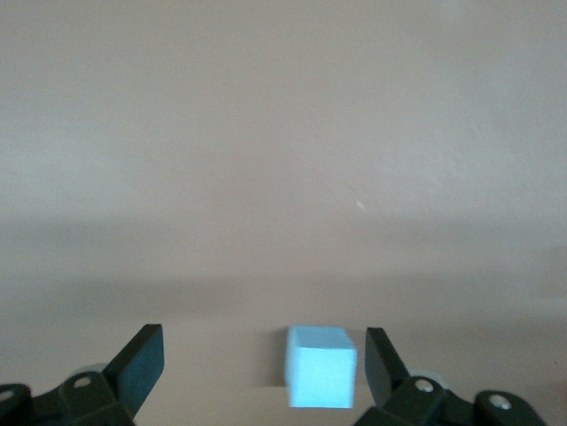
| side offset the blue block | 4 cm to the right |
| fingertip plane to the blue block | 14 cm |
